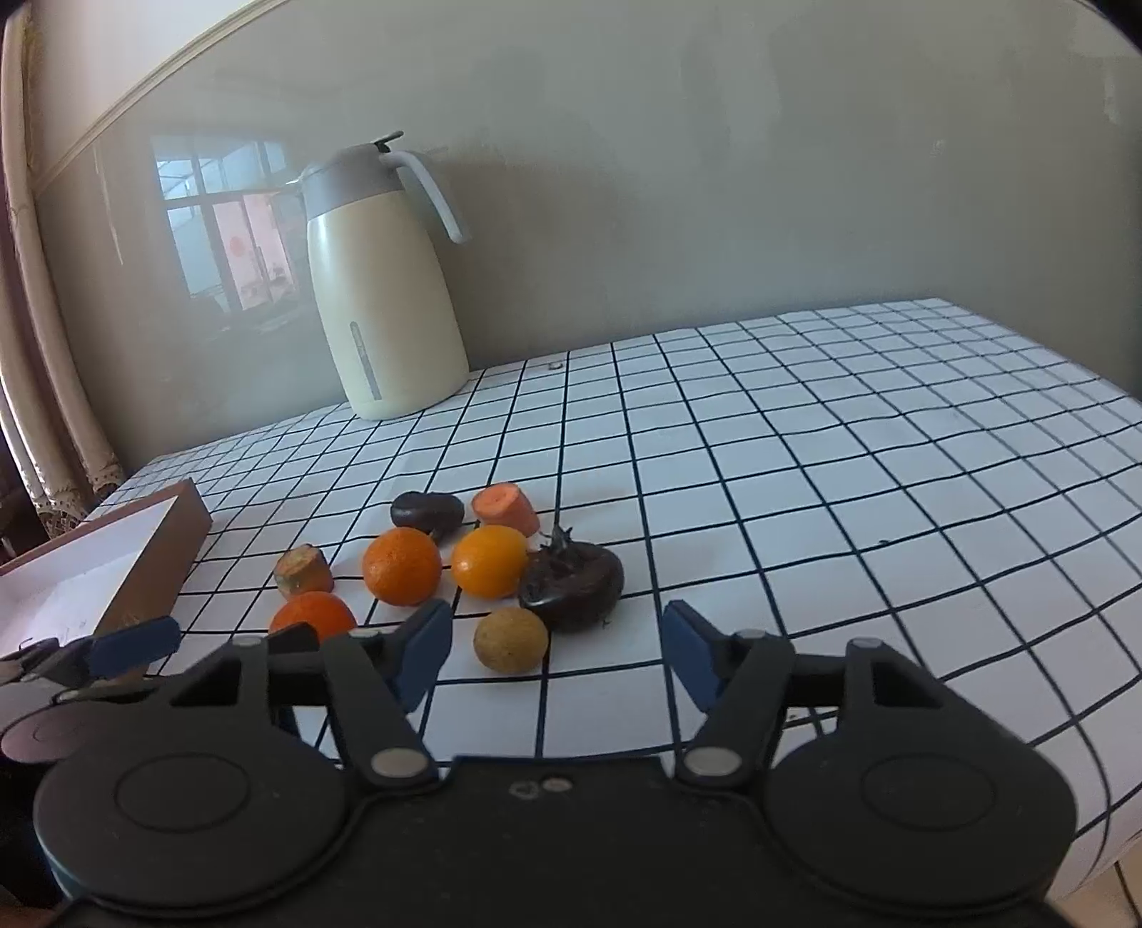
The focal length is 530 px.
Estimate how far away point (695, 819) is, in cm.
4.8
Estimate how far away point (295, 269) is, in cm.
53.9
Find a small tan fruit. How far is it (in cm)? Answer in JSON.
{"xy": [511, 639], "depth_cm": 19.0}
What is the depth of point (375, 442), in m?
0.459
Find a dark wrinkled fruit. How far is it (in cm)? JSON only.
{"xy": [572, 582], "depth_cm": 20.7}
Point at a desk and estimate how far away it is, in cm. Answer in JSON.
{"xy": [893, 486], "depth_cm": 24.0}
